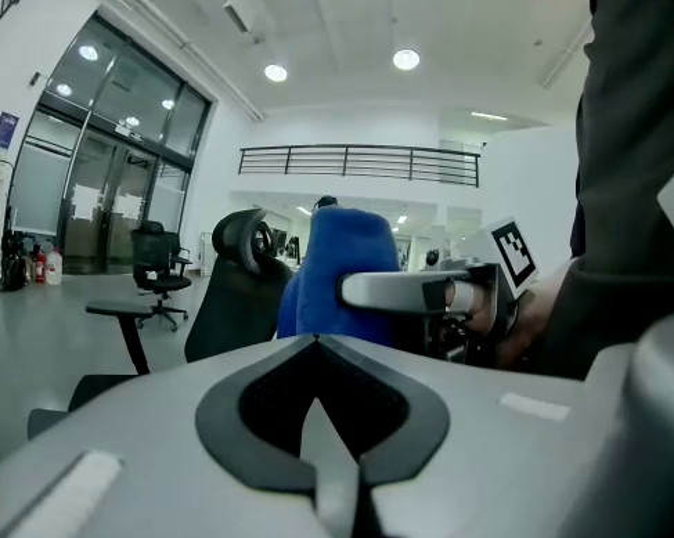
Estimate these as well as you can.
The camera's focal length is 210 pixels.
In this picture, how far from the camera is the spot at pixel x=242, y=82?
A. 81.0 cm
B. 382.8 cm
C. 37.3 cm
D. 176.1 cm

B

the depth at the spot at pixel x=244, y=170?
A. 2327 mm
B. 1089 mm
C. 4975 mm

C

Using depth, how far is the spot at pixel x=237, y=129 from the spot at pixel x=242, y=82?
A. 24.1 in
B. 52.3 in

B

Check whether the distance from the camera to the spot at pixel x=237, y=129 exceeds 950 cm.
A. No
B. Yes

A

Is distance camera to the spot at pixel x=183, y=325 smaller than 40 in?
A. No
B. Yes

A

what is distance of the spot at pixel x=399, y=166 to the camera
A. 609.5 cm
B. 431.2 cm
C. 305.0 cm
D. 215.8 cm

B

